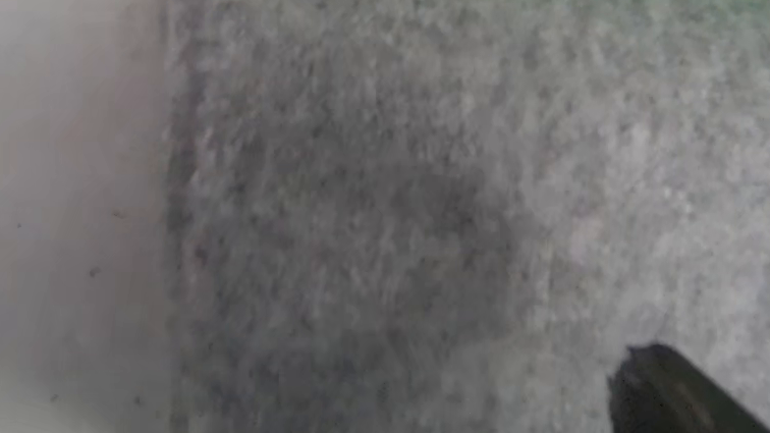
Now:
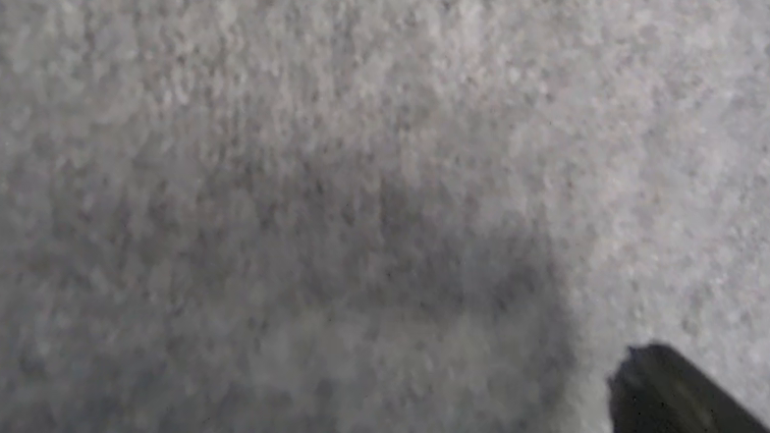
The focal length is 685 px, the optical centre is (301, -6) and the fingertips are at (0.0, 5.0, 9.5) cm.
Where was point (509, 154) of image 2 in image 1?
[654, 255]
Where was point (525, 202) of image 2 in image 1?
[660, 297]
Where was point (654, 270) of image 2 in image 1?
[760, 385]
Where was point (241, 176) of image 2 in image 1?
[457, 224]
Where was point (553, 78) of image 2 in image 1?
[697, 202]
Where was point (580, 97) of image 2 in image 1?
[716, 222]
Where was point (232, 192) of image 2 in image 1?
[449, 234]
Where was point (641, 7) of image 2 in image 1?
out of view
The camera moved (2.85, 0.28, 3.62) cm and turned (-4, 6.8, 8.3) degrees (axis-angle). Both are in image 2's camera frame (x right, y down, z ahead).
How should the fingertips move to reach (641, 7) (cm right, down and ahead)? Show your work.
In image 1: out of view, so can't triangulate
Depth ~ 11.1 cm
Right of the camera = (x - centre x) * depth / focal length = (641 - 301) * 11.1 / 685 = 5.5 cm
Down from the camera = (y - centre y) * depth / focal length = (7 - (-6)) * 11.1 / 685 = 0.2 cm
Offset = (right, down, depth) - fingertips = (5.5, 0.2, 11.1) - (0.0, 5.0, 9.5) = (5.5, -4.8, 1.6) cm
Between the fingers? no
